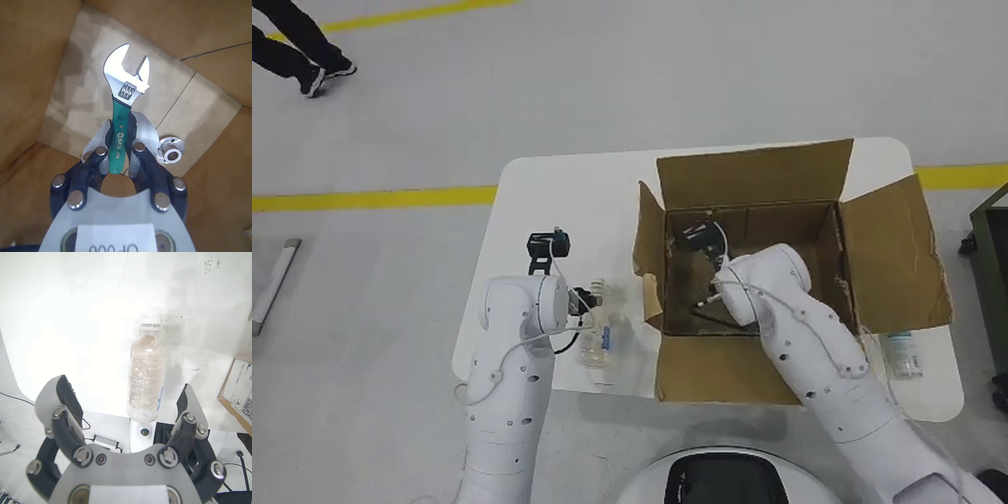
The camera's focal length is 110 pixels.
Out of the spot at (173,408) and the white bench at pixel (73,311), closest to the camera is the white bench at pixel (73,311).
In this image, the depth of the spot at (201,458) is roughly 7.2 cm.
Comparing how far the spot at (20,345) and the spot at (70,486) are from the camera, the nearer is the spot at (70,486).
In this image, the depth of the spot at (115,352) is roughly 22.6 cm.
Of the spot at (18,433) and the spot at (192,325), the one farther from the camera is the spot at (18,433).
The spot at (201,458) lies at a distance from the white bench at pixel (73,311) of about 26.5 cm.
